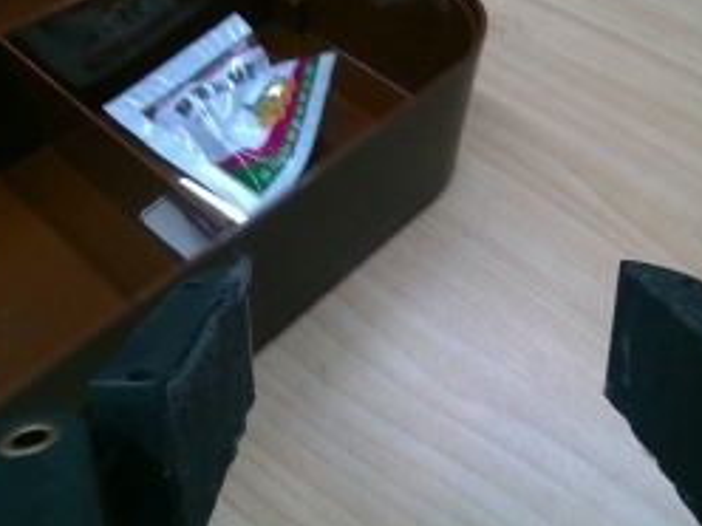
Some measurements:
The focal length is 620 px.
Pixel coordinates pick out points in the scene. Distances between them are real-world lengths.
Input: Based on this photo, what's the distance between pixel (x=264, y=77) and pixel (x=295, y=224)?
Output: 4.4 inches.
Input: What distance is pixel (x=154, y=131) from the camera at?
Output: 9.5 inches.
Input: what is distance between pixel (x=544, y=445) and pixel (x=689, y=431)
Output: 4.5 inches.
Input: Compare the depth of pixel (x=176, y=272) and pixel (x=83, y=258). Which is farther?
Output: Pixel (x=83, y=258).
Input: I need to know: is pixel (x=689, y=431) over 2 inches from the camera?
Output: Yes.
